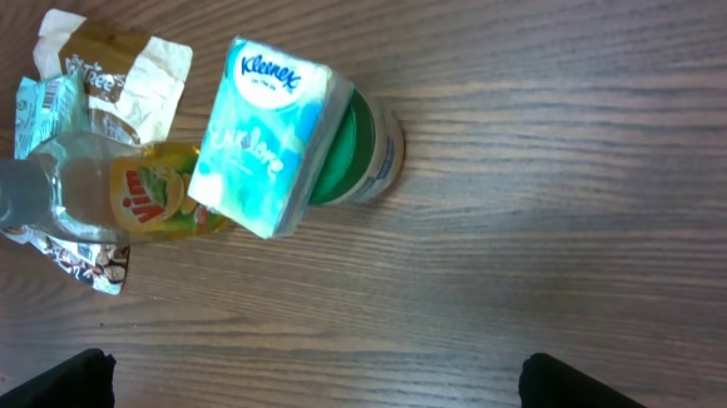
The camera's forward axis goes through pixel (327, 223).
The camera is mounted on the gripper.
Give the vector from the gripper fingertips to the green-lidded jar in cm, in the camera frame with x right, y down, z forward.
(1.7, -6.3, 10.0)
The teal packet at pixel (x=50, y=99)'s position minus the fingertip position, in camera axes x right, y down, z forward, units of cm: what is it?
(-21.4, -13.1, 21.7)
